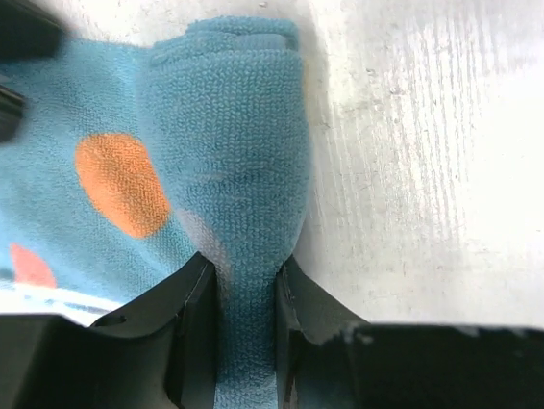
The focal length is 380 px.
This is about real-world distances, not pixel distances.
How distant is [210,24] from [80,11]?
0.055 m

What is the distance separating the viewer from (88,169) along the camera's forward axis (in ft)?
0.532

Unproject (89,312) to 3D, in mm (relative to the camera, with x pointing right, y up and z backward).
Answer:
(-93, -55, -188)

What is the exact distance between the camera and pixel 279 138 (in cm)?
12.9

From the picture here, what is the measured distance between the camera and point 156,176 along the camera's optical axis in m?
0.155

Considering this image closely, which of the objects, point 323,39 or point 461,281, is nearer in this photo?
point 323,39

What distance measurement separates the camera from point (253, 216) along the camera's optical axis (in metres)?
0.127

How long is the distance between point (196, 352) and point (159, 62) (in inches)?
3.99

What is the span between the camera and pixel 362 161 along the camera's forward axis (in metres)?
0.148

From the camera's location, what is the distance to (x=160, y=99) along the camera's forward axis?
13.1 cm

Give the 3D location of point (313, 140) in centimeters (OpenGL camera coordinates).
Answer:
(1.6, 2.5, -14.8)

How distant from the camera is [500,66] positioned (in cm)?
13.3

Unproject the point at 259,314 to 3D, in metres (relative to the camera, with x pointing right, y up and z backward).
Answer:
(-0.004, -0.037, -0.127)

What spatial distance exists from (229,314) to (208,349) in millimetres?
16

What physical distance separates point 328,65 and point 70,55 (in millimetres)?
103

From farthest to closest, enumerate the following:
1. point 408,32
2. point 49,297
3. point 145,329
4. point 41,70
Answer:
point 49,297 > point 41,70 > point 408,32 > point 145,329

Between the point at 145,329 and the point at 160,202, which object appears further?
the point at 160,202

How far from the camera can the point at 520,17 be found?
0.421 ft

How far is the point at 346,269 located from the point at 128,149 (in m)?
0.105

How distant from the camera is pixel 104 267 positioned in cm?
17.5

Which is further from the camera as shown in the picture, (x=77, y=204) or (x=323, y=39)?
(x=77, y=204)

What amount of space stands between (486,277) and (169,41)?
0.512 ft

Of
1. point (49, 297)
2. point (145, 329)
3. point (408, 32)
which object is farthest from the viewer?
point (49, 297)
